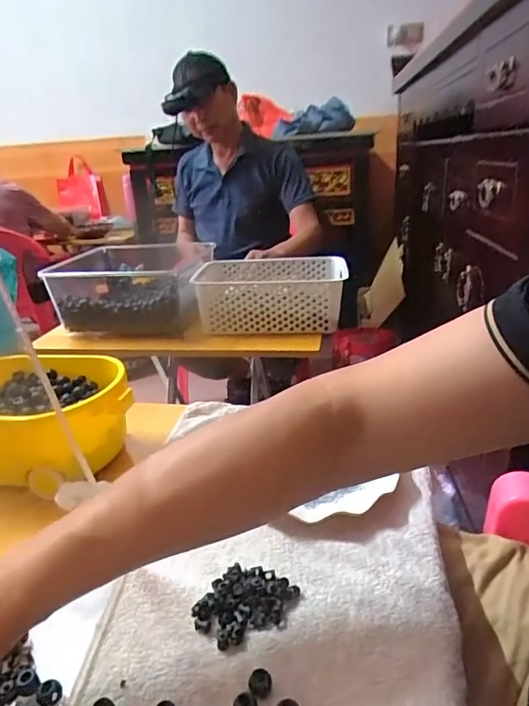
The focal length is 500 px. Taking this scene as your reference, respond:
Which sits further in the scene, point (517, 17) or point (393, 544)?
point (517, 17)

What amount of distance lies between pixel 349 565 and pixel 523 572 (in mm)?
172

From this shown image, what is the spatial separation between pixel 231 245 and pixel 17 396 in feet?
3.912

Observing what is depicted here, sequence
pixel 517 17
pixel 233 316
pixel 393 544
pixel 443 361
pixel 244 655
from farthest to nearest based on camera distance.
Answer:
pixel 233 316 > pixel 517 17 > pixel 393 544 > pixel 244 655 > pixel 443 361

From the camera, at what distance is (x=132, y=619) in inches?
15.43

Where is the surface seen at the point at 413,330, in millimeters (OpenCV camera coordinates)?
(529, -81, 1760)

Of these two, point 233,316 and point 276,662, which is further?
point 233,316

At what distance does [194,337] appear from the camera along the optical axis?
1.019m

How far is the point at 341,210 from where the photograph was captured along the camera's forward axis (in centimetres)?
202.5

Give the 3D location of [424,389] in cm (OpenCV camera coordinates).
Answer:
(10.4, 2.4, 32.3)

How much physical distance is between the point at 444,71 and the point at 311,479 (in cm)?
128.6

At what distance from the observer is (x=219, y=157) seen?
1574 millimetres

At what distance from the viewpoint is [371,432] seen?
0.332 m

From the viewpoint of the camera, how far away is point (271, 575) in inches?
16.14

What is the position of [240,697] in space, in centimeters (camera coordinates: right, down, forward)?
(-1.6, 22.1, 31.8)

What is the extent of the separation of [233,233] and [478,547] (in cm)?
139.5

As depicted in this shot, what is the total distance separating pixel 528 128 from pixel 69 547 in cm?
82.9

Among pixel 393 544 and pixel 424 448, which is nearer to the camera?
pixel 424 448

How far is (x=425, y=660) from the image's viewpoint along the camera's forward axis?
344mm

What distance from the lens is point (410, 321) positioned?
173.7cm

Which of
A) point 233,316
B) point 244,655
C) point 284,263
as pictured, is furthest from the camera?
point 284,263

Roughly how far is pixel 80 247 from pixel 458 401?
1.987 metres

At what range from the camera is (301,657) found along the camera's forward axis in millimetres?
352
